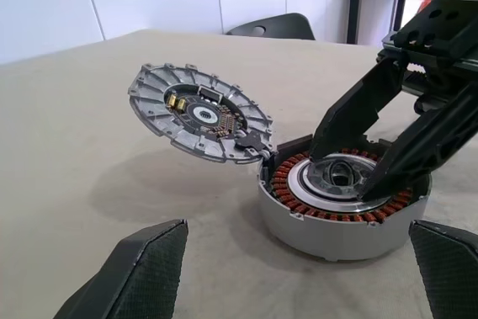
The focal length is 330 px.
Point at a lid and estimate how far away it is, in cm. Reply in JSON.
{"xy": [206, 117], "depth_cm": 19.8}
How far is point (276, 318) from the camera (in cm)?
14.1
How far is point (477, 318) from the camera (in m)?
0.068
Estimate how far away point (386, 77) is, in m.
0.186
